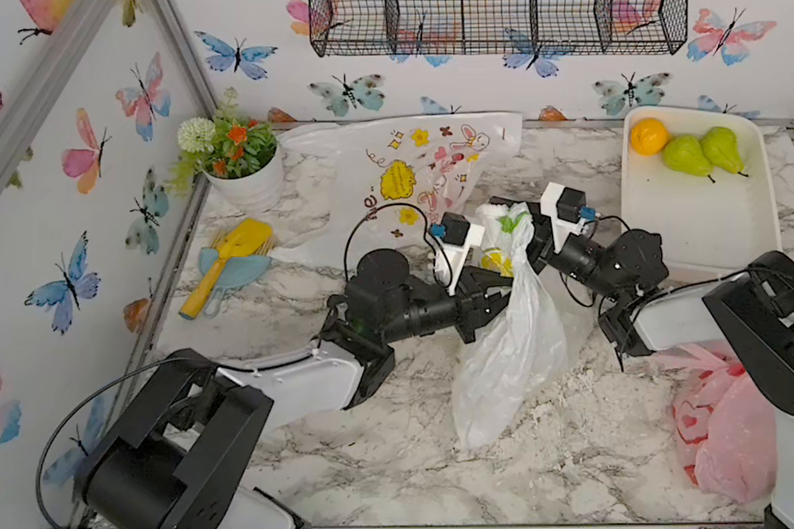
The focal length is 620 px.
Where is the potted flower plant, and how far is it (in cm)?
(240, 159), 101.1 cm
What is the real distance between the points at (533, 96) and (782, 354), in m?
0.782
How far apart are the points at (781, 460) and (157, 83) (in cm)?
107.0
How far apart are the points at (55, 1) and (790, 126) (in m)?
1.268
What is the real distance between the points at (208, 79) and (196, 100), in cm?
4.5
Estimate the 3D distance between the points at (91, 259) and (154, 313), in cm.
17.6
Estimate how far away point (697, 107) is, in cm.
124.0
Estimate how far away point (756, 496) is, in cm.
72.1
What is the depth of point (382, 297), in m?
0.668
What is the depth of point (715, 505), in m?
0.802
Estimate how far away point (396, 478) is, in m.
0.825
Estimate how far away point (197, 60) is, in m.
1.138
